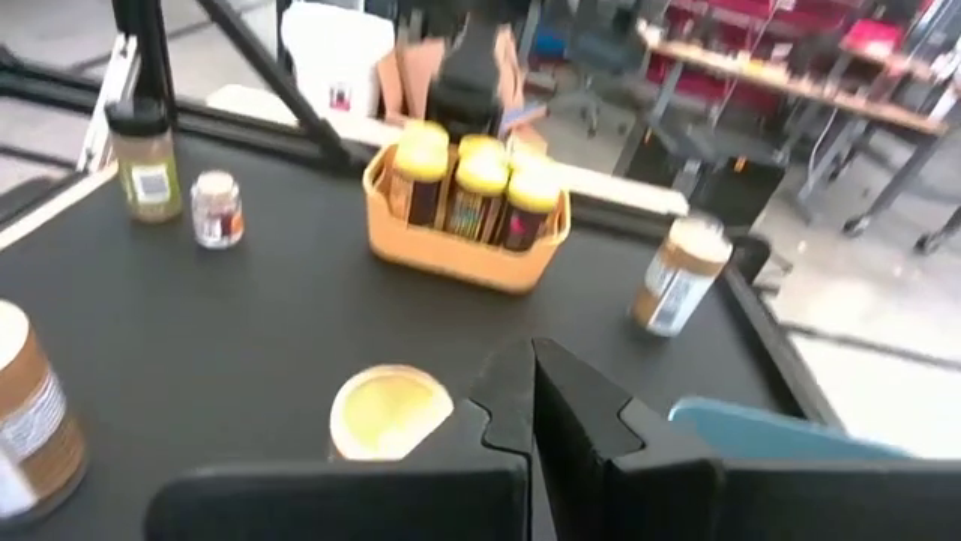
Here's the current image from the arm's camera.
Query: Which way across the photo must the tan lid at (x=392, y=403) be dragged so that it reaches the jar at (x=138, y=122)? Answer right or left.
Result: left
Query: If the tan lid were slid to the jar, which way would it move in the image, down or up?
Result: up
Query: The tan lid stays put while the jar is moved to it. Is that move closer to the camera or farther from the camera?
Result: closer
